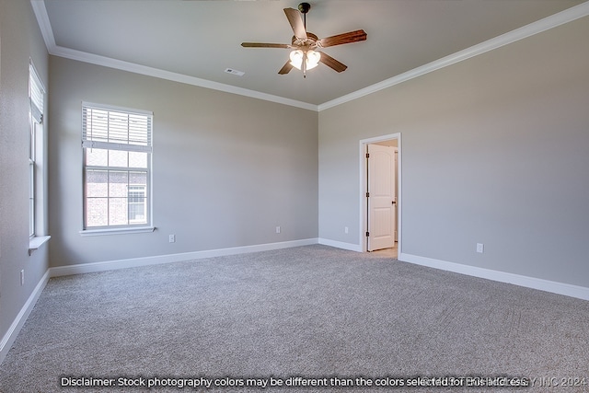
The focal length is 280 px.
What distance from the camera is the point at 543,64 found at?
3.10 m

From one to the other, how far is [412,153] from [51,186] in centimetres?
506

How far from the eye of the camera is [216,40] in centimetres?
339

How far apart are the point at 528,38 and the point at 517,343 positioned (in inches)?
128

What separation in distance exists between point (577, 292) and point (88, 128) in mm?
6121

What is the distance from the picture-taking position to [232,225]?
500 centimetres

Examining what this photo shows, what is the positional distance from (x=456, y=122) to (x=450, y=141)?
0.83 feet

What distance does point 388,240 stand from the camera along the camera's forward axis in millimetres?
5684

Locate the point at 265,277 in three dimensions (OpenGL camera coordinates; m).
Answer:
(-0.37, -1.05, -3.62)

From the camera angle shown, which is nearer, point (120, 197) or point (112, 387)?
point (112, 387)

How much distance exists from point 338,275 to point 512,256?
6.83 ft

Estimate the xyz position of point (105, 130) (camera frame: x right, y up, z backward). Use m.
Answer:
(-2.67, 0.94, -3.96)

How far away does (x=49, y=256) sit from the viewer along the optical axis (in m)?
3.56

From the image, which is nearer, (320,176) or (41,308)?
(41,308)

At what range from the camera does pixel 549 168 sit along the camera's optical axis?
3064 millimetres

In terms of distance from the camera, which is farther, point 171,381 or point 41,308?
point 41,308

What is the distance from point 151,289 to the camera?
10.4ft

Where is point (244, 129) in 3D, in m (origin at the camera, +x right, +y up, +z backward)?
(-0.92, 1.23, -5.14)

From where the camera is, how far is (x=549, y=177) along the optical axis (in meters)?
3.06

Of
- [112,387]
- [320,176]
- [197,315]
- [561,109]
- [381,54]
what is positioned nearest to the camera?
[112,387]

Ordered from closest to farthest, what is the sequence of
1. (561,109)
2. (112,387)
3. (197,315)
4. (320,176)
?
(112,387) → (197,315) → (561,109) → (320,176)

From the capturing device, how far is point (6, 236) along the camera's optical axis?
6.41ft

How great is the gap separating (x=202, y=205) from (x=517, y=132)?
450 centimetres
